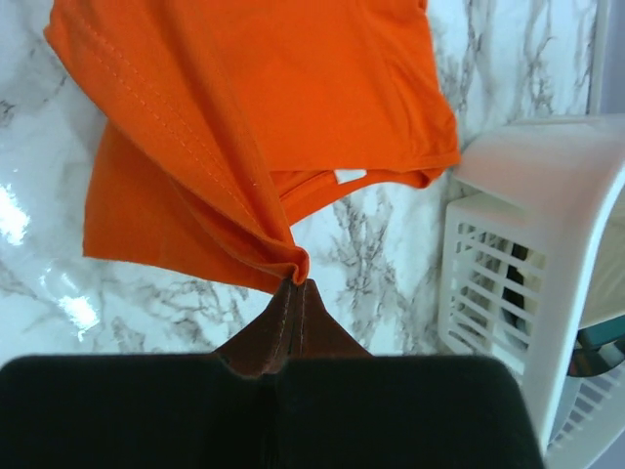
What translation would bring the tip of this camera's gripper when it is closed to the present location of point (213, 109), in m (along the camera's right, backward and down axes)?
(-0.039, -0.019, -0.075)

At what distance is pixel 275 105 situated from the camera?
0.909 feet

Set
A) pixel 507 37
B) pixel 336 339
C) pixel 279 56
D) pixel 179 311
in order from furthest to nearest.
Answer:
pixel 507 37, pixel 179 311, pixel 279 56, pixel 336 339

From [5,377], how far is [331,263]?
33.2 cm

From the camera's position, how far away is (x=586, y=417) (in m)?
0.481

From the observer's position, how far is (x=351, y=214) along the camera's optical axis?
355mm

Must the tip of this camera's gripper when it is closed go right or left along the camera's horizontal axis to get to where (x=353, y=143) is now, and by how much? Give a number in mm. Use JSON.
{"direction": "right", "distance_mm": 37}

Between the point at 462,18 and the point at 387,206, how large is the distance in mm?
183

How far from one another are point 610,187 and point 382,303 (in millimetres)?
231

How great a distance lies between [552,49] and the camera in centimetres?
42.1

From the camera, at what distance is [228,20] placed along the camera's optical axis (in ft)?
0.786

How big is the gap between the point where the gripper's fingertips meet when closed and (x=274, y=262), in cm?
2.0

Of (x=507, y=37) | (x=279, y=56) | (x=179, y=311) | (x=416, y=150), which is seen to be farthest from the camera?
(x=507, y=37)

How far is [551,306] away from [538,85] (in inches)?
10.65

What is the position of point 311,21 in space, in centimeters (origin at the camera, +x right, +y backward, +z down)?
(-0.3, -27.0, -15.2)

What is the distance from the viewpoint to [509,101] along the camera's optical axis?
41.3cm

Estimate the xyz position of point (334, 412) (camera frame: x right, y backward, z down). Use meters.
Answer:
(0.002, -0.031, 0.014)

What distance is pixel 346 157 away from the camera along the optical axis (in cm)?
31.8

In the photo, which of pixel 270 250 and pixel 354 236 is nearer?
pixel 270 250

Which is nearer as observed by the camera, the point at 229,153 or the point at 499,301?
the point at 229,153

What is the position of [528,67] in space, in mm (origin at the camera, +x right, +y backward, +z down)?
(232, -412, -183)

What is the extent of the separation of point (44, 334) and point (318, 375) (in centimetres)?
29.5

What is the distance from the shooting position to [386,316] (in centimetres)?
42.6

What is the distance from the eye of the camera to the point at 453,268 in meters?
0.409

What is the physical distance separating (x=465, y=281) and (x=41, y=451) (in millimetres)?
408

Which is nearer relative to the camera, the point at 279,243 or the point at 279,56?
the point at 279,243

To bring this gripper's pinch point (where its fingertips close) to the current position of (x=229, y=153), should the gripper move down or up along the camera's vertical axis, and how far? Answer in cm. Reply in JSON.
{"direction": "up", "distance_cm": 5.7}
